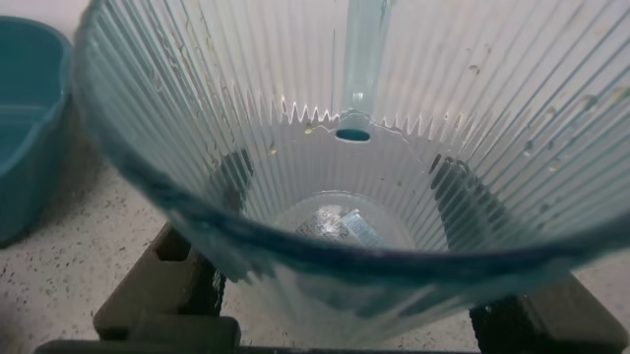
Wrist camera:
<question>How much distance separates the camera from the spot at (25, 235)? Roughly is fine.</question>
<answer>Somewhere near 9 inches.</answer>
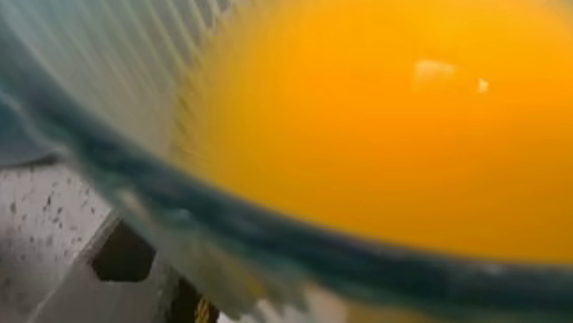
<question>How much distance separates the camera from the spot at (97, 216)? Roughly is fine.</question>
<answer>Somewhere near 10 inches.</answer>
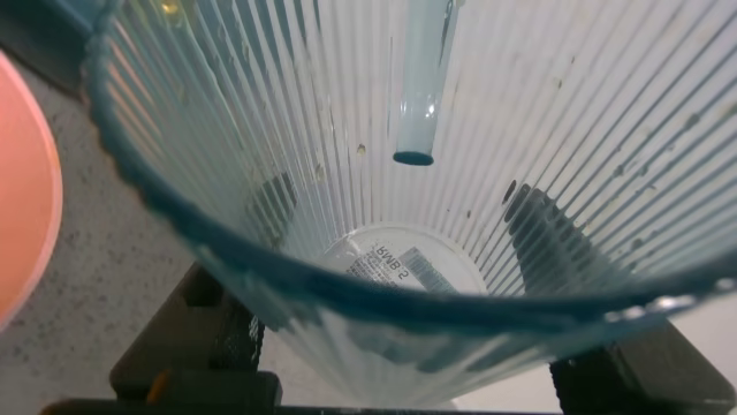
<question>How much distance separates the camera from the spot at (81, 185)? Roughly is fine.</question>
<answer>Somewhere near 8 inches.</answer>
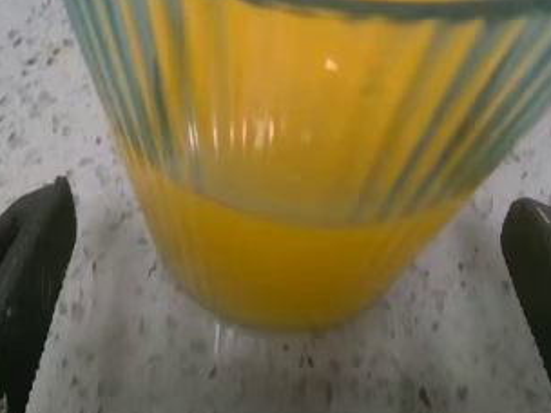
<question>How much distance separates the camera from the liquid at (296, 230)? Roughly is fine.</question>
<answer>Somewhere near 4 inches.</answer>
